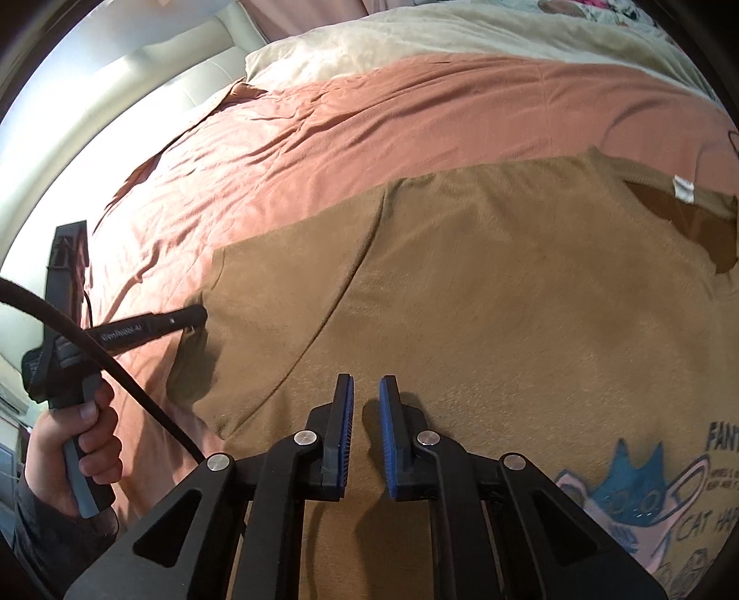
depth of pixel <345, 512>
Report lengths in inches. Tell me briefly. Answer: Around 4.3 in.
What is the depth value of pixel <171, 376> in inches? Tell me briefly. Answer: 7.9 in from the camera.
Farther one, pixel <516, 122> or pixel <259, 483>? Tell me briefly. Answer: Pixel <516, 122>, I'd say.
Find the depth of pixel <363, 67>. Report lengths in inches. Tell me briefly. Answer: Around 16.5 in.
